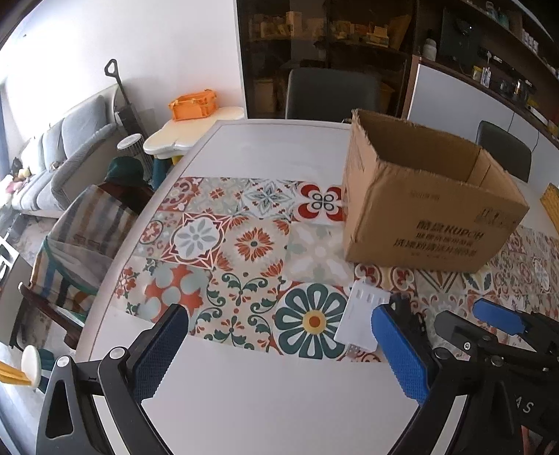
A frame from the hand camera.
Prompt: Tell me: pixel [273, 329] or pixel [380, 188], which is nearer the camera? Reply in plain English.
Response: Comparing how far pixel [273, 329] and pixel [380, 188] are from the camera, the nearer is pixel [380, 188].

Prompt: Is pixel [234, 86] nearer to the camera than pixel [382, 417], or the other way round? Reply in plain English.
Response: Between pixel [382, 417] and pixel [234, 86], the one more in the foreground is pixel [382, 417].

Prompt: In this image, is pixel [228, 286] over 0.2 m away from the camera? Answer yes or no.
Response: yes

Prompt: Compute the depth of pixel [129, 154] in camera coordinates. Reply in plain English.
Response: The image puts pixel [129, 154] at a depth of 1.167 m.

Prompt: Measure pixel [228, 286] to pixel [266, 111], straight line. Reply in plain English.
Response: A string stretched from pixel [228, 286] to pixel [266, 111] would measure 1.177 m.

